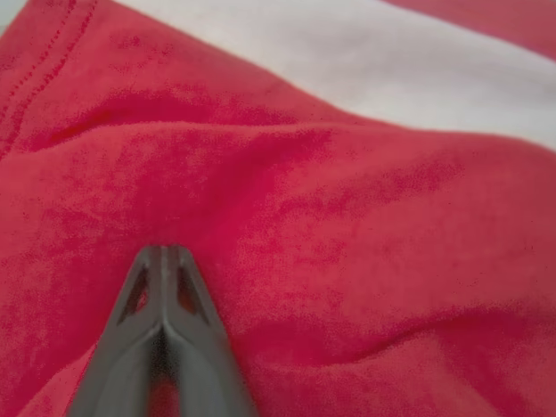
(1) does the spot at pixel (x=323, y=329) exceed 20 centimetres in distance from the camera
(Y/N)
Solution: N
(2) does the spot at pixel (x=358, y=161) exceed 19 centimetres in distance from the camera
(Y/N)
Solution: N
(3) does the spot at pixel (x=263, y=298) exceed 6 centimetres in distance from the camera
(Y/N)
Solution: Y
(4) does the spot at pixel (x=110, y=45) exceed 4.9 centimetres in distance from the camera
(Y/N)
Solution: Y
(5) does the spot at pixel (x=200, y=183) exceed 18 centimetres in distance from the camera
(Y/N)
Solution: N
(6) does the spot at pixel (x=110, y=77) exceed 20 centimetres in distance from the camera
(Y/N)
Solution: N
